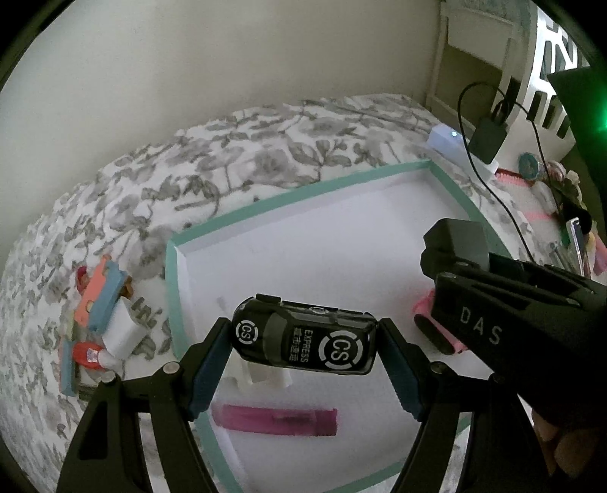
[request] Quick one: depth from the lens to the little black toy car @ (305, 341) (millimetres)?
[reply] Close to 91 millimetres.
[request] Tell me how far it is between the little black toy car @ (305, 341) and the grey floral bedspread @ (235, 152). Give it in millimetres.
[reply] Roughly 282 millimetres in a straight line.
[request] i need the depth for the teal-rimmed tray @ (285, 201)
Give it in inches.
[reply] The depth is 8.1 inches.
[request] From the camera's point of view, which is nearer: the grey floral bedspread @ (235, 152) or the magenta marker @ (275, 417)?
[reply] It's the magenta marker.
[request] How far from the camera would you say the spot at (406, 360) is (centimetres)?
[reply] It's 7.5 centimetres away.
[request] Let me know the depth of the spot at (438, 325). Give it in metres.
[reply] About 0.142 metres from the camera.
